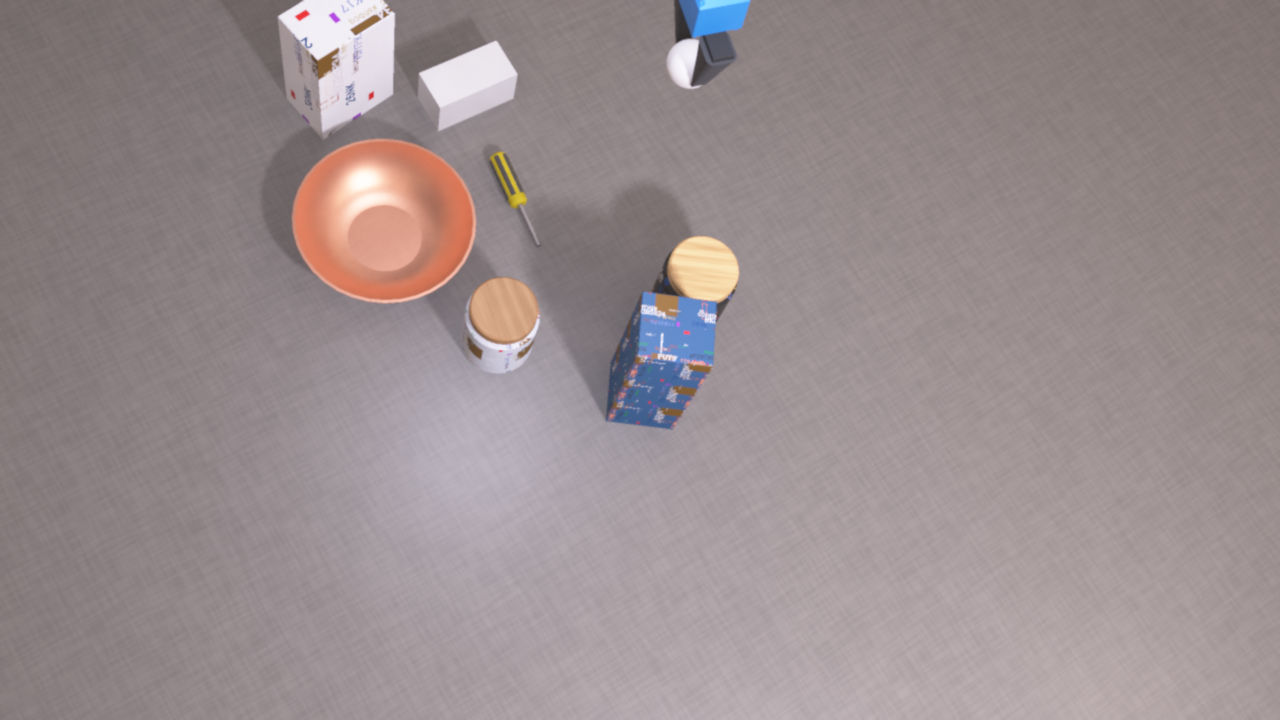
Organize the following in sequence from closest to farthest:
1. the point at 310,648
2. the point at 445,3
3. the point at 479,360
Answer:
the point at 310,648, the point at 479,360, the point at 445,3

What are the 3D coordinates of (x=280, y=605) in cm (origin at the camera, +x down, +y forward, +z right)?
(23.7, 136.7, -34.7)

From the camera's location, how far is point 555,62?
64.13 inches

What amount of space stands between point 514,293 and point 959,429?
1.696 ft

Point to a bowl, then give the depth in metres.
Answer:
[384, 220], 1.520 metres

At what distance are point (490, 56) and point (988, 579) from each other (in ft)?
2.561

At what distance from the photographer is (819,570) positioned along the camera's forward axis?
1.473 meters

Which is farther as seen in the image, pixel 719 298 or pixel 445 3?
pixel 445 3

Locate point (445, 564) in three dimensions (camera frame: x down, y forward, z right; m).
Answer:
(0.203, 1.408, -0.193)

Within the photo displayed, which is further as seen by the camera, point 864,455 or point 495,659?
point 864,455

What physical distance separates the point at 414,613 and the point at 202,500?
23.6 cm

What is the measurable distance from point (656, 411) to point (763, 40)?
51.3 centimetres

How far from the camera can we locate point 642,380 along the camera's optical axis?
4.479 feet

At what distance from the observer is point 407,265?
150.7 centimetres

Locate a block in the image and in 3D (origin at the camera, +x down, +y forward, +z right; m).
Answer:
(467, 85), at (-0.298, 1.540, -0.188)

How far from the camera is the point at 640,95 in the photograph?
64.31 inches

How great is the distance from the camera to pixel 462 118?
1.577 metres

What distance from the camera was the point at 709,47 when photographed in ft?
3.808

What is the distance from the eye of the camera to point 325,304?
4.856 ft
